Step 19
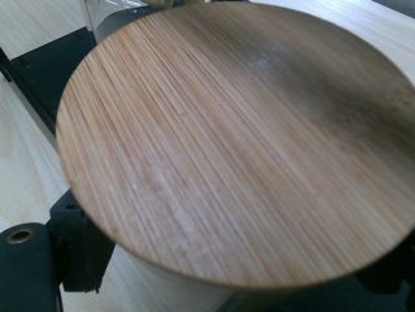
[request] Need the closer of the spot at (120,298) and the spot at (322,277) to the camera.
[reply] The spot at (322,277) is the nearer one.
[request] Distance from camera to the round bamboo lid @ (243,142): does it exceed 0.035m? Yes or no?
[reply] Yes
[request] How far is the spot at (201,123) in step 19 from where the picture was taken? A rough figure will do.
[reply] Maybe 0.07m.
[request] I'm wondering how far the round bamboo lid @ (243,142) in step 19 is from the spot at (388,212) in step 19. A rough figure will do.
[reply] It's about 0.03m.
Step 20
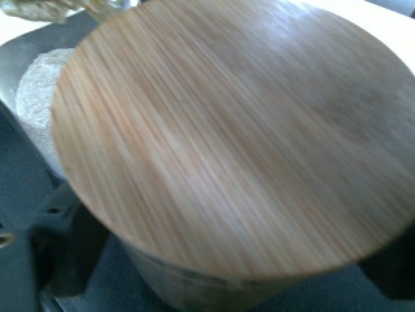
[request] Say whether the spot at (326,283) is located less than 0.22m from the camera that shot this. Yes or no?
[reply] Yes
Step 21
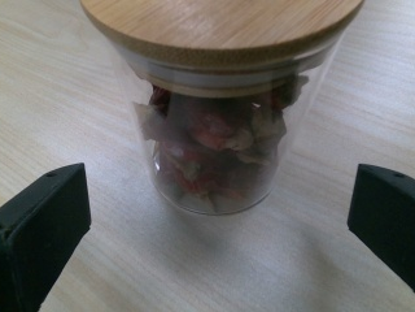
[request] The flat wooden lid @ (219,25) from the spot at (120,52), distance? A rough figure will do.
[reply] Around 0.02m, point to point.
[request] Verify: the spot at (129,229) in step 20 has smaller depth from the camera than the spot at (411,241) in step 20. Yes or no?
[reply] Yes
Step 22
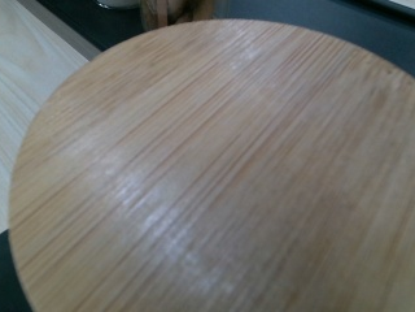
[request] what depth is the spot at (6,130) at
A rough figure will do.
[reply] Around 0.17m.
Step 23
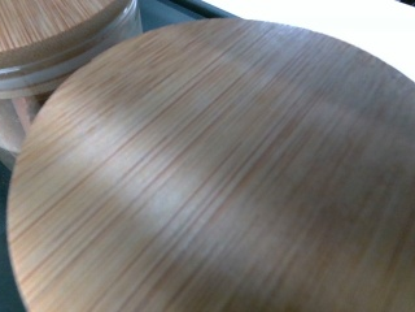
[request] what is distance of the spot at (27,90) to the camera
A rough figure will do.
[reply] Estimated at 0.06m.
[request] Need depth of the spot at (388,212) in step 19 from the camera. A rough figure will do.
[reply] About 0.06m.
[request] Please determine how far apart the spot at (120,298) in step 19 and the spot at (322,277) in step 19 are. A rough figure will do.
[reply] 0.11m or so.
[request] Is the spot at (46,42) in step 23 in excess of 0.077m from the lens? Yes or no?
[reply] No
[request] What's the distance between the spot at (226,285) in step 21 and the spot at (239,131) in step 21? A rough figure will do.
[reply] My estimate is 0.06m.
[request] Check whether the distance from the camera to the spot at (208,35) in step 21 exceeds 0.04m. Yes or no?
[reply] Yes
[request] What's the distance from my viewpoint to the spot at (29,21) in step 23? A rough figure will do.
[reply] Estimated at 0.06m.
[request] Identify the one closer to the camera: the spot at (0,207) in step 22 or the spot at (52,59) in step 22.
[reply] That would be the spot at (0,207) in step 22.
